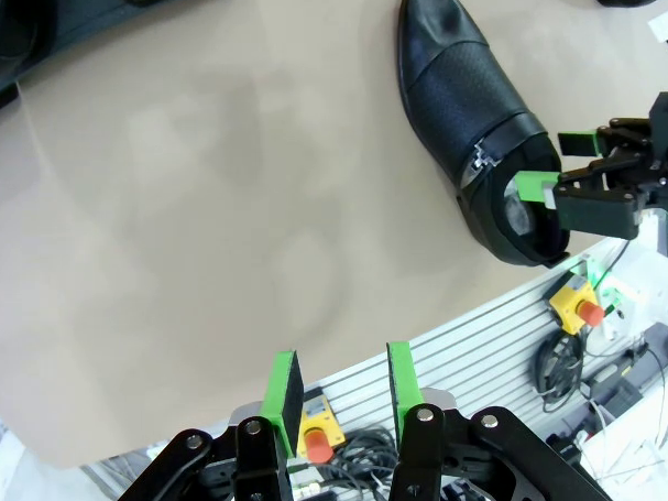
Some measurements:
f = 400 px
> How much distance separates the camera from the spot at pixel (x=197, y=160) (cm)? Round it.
Estimated at 31 centimeters.
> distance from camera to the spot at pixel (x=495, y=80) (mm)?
I'd say 289 millimeters.
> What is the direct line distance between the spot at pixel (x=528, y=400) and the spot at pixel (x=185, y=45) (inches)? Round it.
Best guess: 33 inches.
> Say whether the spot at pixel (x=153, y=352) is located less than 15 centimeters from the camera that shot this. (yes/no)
no
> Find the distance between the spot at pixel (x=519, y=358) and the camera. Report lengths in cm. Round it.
About 67 centimeters.
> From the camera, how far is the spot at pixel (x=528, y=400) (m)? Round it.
0.71 meters or so.
